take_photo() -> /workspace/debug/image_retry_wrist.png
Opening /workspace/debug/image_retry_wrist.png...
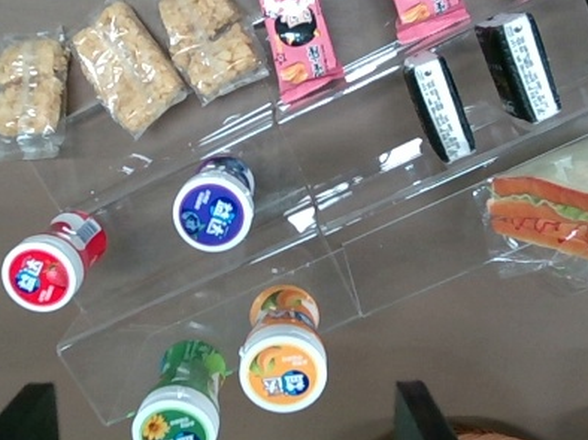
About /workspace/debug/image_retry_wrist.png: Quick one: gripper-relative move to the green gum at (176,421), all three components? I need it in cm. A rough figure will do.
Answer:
Left 5 cm, down 12 cm, forward 20 cm
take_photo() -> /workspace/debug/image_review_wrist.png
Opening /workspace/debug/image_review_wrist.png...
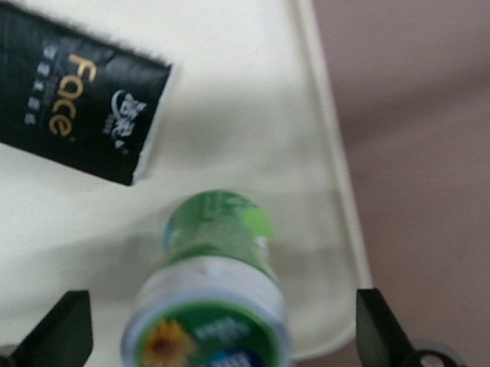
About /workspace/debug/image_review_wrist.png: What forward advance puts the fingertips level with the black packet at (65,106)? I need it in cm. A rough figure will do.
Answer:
About 2 cm
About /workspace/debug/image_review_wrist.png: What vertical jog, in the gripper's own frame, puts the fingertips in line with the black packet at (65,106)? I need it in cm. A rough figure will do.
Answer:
Up 6 cm
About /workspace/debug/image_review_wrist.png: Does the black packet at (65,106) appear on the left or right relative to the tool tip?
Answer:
Left
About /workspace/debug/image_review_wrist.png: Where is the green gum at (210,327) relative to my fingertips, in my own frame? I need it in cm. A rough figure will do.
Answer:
Left 0 cm, down 0 cm, back 2 cm
